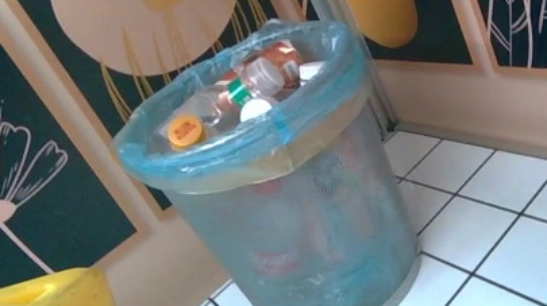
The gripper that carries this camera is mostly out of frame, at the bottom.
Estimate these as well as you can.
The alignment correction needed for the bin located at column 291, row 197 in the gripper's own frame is 0.046 m left and 0.231 m down.
